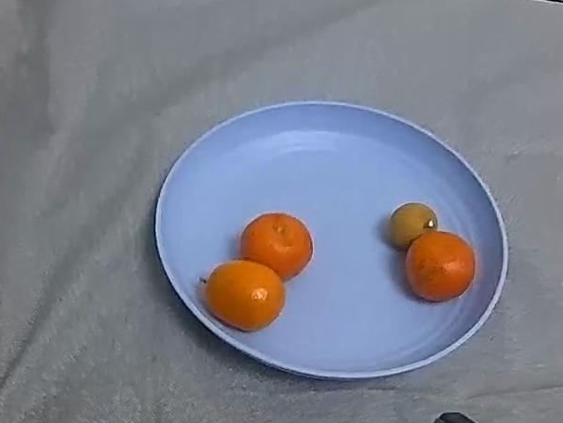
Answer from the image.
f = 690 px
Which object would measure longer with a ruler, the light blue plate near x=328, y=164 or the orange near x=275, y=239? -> the light blue plate
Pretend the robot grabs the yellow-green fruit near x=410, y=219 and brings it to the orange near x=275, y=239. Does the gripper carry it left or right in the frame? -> left
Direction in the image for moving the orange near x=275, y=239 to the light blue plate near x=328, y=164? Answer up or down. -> up
